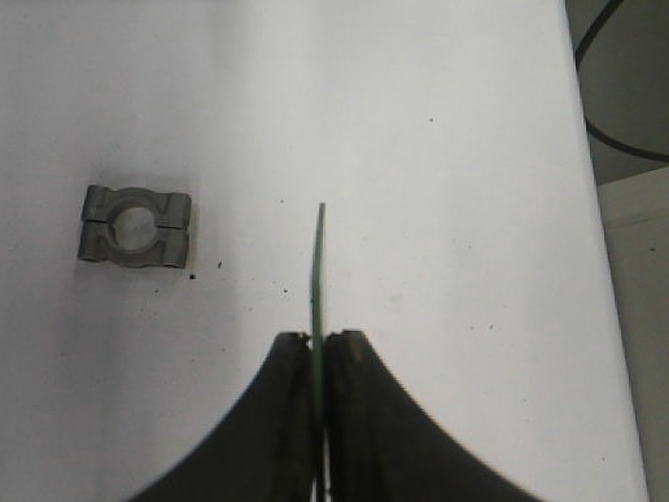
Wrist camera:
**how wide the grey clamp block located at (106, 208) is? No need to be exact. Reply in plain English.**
The breadth of the grey clamp block located at (106, 208) is about 5 centimetres.

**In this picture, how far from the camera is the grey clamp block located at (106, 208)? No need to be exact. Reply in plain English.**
The grey clamp block located at (106, 208) appears at a camera distance of 32 centimetres.

